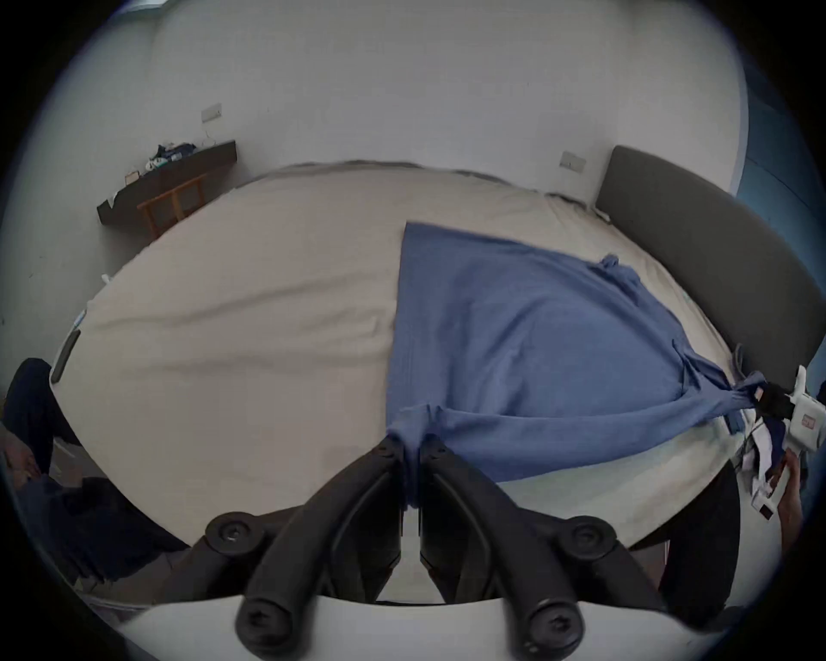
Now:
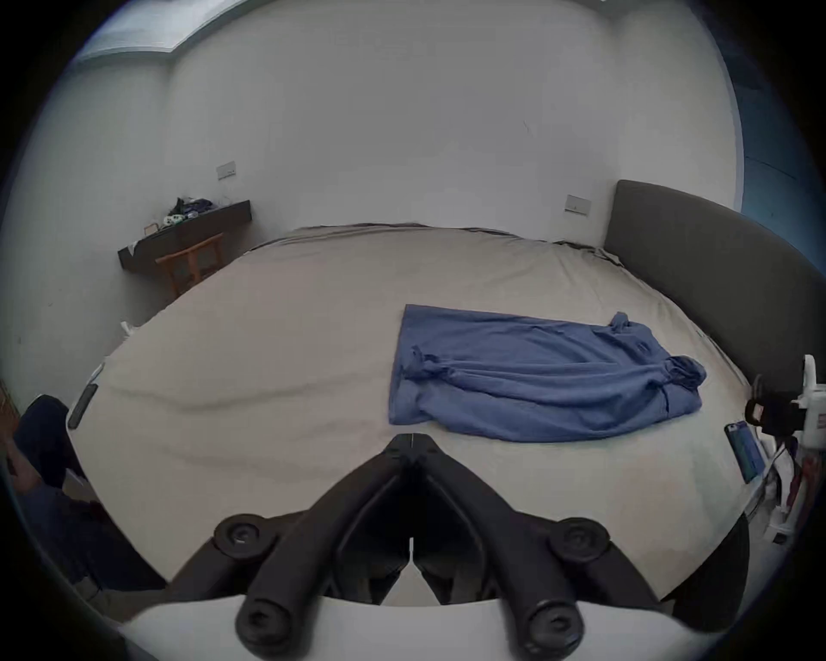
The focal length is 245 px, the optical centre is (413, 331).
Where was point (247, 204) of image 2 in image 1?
[232, 144]
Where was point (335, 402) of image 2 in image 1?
[340, 299]
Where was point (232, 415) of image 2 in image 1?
[226, 320]
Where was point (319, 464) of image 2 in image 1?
[325, 356]
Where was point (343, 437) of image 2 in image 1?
[350, 329]
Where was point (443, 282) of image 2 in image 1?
[440, 209]
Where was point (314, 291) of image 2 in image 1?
[309, 213]
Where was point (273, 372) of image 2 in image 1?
[270, 278]
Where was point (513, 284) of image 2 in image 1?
[508, 218]
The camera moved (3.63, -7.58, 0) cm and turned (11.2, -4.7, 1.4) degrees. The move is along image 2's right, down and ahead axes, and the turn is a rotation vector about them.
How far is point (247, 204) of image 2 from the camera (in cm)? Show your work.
In image 1: (232, 144)
Lens distortion: too large to triangulate
Estimated depth ≈ 119.1 cm
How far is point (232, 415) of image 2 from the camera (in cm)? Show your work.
In image 1: (226, 320)
Lens distortion: too large to triangulate
Estimated depth ≈ 27.4 cm
